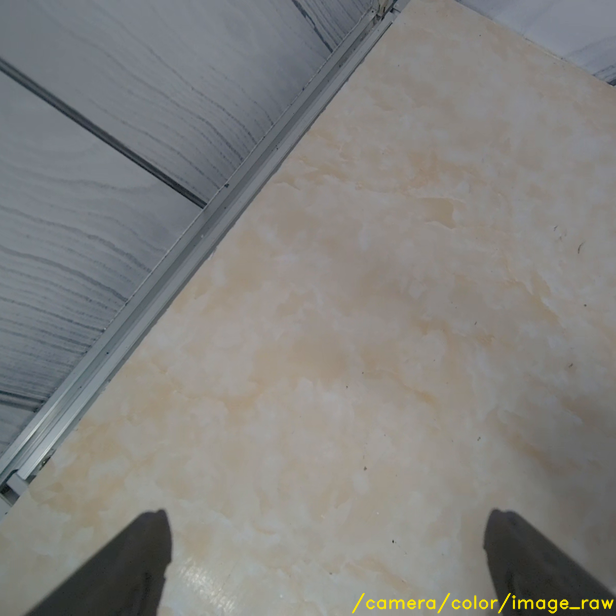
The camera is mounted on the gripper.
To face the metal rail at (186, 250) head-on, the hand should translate 12 cm to the left and 0 cm up.
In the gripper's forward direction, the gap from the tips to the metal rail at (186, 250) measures 26 cm.
